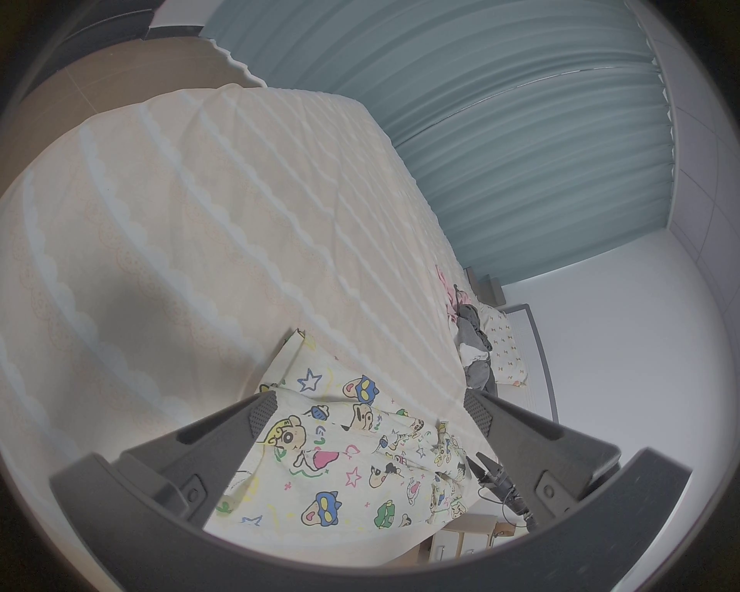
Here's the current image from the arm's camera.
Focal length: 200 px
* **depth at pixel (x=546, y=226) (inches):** 50.3
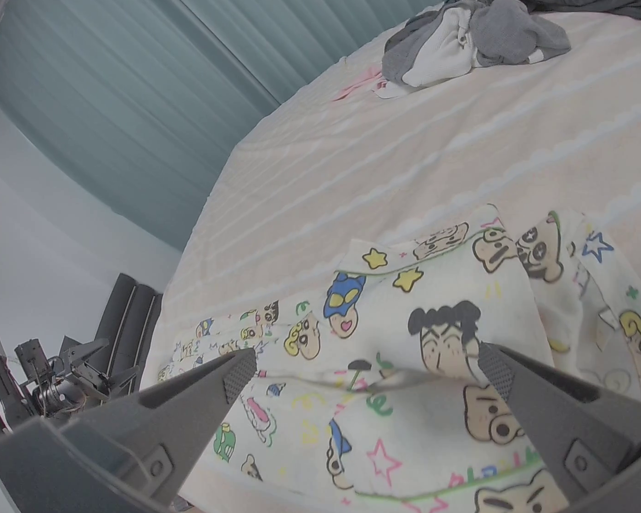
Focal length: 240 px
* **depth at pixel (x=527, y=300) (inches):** 3.6
